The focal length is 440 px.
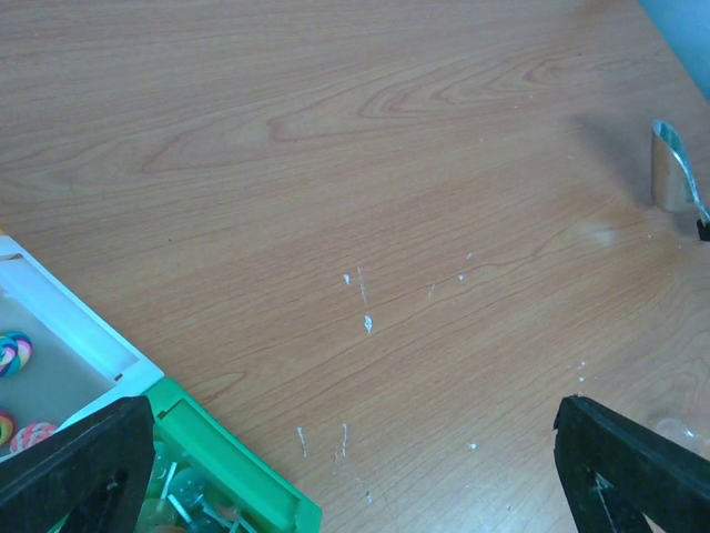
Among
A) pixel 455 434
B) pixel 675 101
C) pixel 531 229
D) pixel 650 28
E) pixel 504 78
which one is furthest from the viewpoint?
pixel 650 28

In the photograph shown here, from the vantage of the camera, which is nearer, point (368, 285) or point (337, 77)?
point (368, 285)

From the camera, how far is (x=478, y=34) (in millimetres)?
516

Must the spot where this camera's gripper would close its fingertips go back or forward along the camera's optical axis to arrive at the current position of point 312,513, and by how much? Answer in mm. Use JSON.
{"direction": "forward", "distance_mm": 145}

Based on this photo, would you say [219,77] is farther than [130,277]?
Yes

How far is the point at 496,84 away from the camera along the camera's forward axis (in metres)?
0.494

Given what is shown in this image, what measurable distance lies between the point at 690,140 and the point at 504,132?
1.112 ft

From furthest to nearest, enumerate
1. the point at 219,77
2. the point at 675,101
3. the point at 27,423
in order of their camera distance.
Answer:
the point at 675,101 → the point at 219,77 → the point at 27,423

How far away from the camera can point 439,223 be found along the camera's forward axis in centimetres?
39.4

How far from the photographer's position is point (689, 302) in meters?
0.478

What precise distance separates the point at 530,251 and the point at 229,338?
0.295m

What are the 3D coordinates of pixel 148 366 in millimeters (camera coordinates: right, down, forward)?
(-112, 54, 239)

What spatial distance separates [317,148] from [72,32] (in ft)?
0.687

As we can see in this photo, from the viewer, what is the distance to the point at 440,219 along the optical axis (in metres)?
0.396

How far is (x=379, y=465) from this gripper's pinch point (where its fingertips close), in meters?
0.230

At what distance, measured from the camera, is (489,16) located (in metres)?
0.539

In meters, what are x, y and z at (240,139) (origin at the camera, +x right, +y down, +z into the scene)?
(-0.090, -0.106, 0.354)

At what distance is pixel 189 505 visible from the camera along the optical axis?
0.801 feet

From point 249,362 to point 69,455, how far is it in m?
0.230

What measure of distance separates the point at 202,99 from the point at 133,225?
12.5cm

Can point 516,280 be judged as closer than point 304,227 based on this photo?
No

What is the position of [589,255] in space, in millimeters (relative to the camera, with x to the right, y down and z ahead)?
(248, -13, 448)

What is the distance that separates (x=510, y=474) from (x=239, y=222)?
11.17 inches

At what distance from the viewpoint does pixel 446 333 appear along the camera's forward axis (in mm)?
356

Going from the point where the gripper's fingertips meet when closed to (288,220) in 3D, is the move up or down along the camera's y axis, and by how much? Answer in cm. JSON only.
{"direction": "up", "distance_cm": 7.2}

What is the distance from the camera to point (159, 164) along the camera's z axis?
1.057 ft

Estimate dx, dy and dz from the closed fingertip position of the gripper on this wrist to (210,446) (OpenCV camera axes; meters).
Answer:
(-0.077, 0.062, 0.138)
